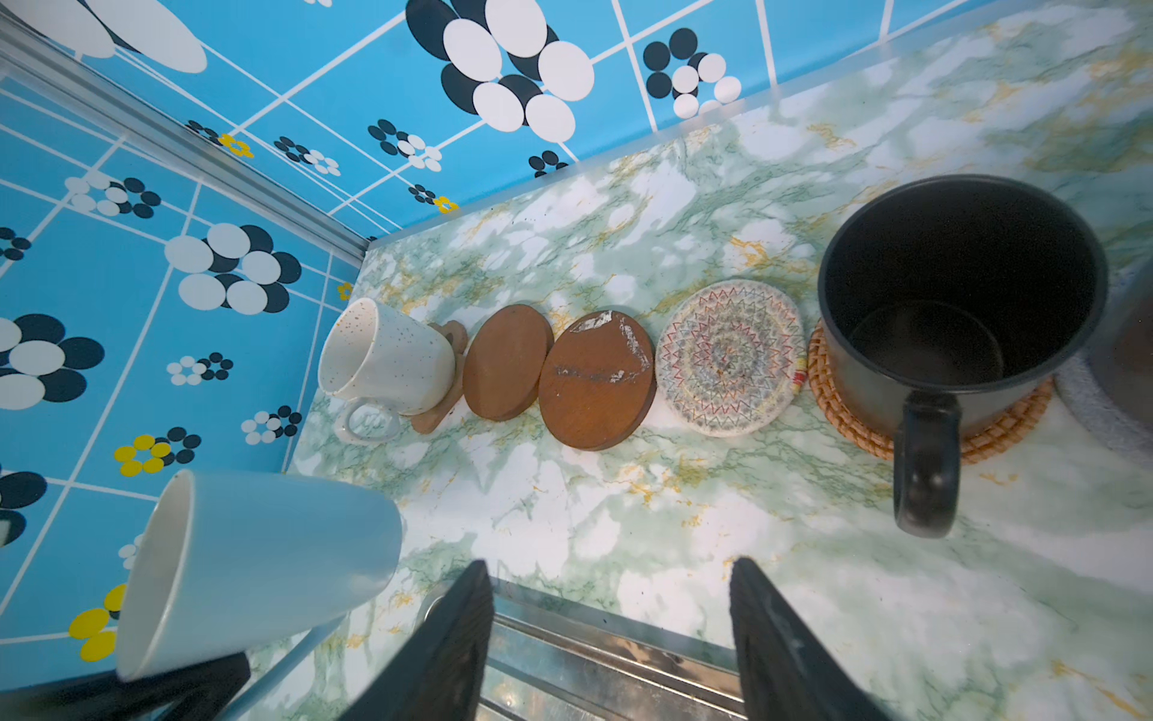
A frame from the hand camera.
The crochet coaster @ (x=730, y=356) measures 4 in across.
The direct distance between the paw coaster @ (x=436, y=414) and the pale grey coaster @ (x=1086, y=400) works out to 18 in.
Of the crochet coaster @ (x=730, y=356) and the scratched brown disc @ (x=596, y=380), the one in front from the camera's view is the crochet coaster.
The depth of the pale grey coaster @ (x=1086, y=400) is 7 in.
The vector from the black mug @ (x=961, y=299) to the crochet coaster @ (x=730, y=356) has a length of 5 in.
